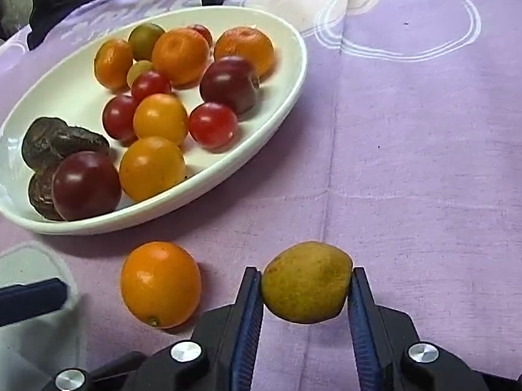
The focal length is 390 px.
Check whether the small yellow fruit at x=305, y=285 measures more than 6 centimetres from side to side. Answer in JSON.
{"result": false}
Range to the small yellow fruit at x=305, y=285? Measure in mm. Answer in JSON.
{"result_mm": 108}
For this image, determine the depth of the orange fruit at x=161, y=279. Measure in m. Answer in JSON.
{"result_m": 0.150}
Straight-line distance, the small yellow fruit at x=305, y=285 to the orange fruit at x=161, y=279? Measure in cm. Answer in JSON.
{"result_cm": 7.3}
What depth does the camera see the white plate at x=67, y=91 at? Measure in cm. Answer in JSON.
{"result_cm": 30.7}
